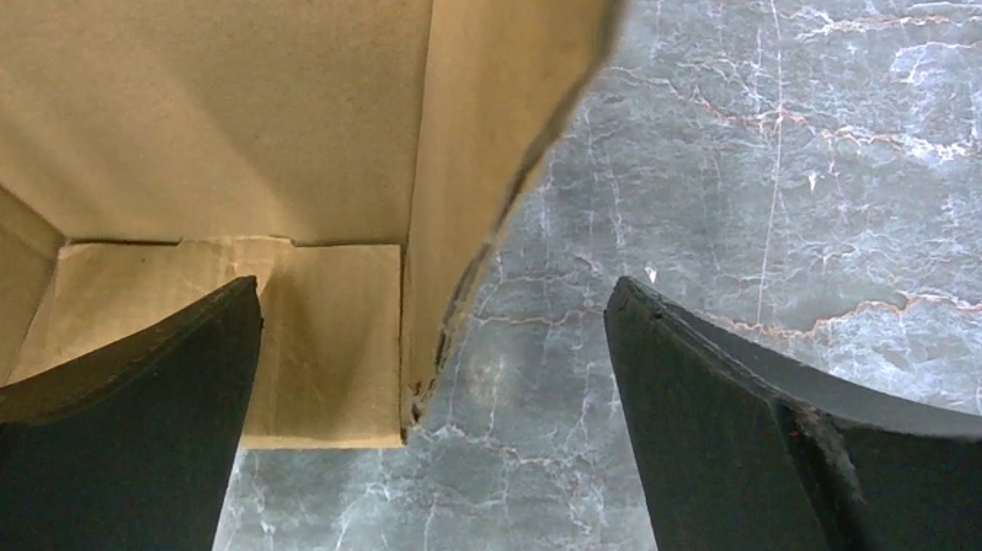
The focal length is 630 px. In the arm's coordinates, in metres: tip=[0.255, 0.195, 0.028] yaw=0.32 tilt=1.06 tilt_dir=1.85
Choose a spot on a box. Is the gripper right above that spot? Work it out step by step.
Box: at (195, 77)
Going straight down, the gripper lands at: (431, 290)
Offset right in the image ~ -0.042 m
Offset up in the image ~ 0.030 m
Image right, in the arm's axes = (cos(yaw), sin(yaw)) = (cos(0.32), sin(0.32)) = (0.949, 0.315)
Image up, in the arm's axes = (-sin(yaw), cos(yaw)) = (-0.315, 0.949)
Move = offset right * image right + offset up * image up = -0.042 * (0.949, 0.315) + 0.030 * (-0.315, 0.949) = (-0.049, 0.015) m
Goal = tip + move = (0.255, 0.195) + (-0.049, 0.015) = (0.206, 0.210) m
Length of the move = sqrt((-0.049)**2 + 0.015**2) = 0.051 m
Lined up (within 0.02 m)? 0.051 >= 0.02, so no
